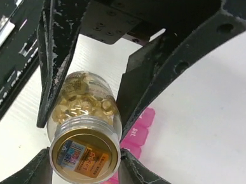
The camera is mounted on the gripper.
Find the distance between the containers at [136, 132] and the camera.
A: 182 millimeters
B: 654 millimeters
C: 345 millimeters
D: 1237 millimeters
Answer: C
State the lateral offset of the containers at [136, 132] with respect to the gripper tips.
A: 69 millimeters right
B: 69 millimeters left
Answer: A
